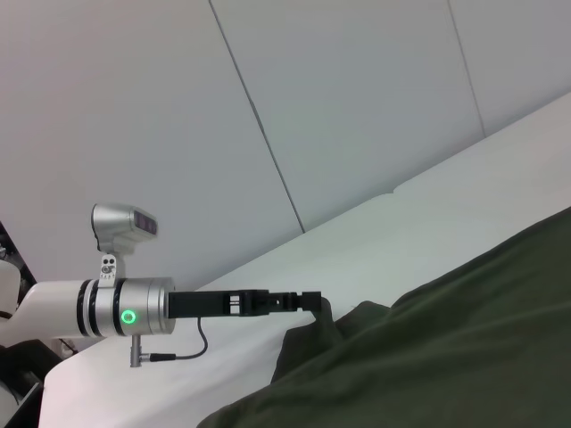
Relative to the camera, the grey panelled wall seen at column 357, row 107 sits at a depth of 35.5 inches.
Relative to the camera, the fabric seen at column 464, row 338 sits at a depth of 18.1 inches.
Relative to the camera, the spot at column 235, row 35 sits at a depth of 31.8 inches.
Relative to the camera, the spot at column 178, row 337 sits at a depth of 27.8 inches.
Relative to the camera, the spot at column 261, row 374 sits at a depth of 21.5 inches.
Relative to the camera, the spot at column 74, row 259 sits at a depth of 31.2 inches.
